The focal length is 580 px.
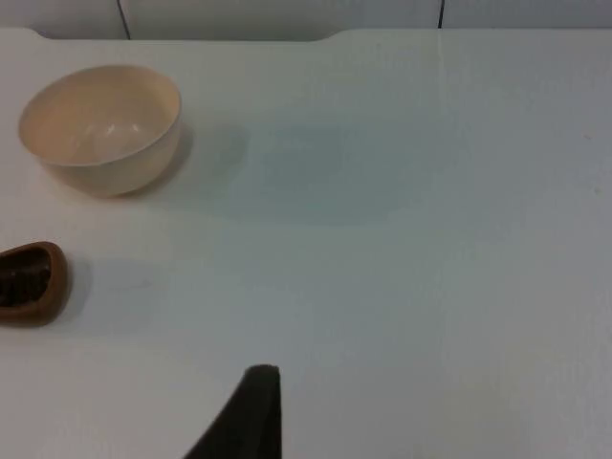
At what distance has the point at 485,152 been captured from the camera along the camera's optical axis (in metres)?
0.571

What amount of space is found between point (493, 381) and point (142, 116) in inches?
16.33

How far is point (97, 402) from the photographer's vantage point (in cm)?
42.2

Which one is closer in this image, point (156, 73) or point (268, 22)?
point (156, 73)

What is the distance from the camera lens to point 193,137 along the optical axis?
609 mm

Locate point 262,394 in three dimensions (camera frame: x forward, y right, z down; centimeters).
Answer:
(10.2, -0.7, 2.6)

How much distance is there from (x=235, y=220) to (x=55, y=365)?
0.189 meters

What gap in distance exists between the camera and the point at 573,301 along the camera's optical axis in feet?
1.494

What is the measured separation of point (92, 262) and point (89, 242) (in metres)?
0.025

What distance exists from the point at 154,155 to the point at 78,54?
0.971 feet

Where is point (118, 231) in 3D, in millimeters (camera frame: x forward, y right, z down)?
(528, -169, -13)

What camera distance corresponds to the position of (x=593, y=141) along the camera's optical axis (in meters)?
0.573

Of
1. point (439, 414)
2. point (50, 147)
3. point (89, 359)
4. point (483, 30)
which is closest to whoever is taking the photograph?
point (439, 414)

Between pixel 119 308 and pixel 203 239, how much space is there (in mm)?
93

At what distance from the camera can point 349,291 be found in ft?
1.551

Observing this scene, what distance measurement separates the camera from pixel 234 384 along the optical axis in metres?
0.425

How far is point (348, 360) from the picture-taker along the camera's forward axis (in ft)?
1.417

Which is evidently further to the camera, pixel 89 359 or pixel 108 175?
pixel 108 175

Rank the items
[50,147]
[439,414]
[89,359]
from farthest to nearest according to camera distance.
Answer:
[50,147] > [89,359] > [439,414]

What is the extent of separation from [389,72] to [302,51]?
4.39 inches

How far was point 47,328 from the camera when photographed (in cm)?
46.5

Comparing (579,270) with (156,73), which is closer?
(579,270)

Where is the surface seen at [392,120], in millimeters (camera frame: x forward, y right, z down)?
(610, 91, -132)
